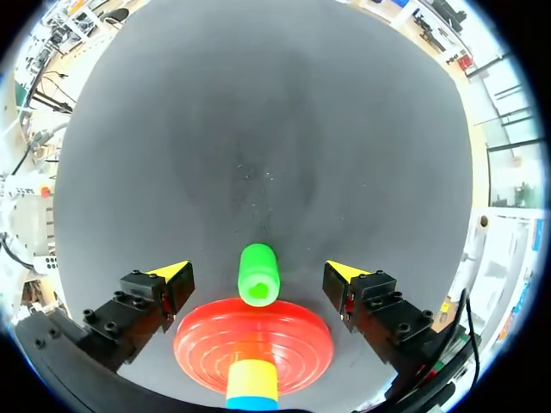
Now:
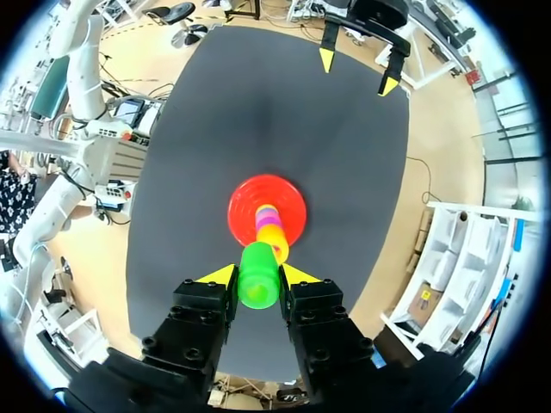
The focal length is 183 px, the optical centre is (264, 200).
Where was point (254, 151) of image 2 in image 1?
[195, 242]
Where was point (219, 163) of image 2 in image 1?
[131, 265]
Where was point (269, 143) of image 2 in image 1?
[230, 215]
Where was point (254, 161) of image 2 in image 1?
[200, 266]
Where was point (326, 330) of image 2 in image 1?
on the gripper
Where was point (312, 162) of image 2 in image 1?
[351, 250]
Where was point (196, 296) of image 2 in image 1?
on the gripper
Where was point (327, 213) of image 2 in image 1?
hidden
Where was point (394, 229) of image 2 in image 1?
hidden
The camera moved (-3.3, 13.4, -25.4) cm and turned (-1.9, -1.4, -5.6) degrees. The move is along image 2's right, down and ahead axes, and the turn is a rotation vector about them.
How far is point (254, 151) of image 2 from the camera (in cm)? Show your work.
In image 1: (195, 242)
Lens distortion: too large to triangulate
Depth by eye ≈ 39.8 cm
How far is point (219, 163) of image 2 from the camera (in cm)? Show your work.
In image 1: (131, 265)
Lens distortion: too large to triangulate
Depth by eye ≈ 40.0 cm
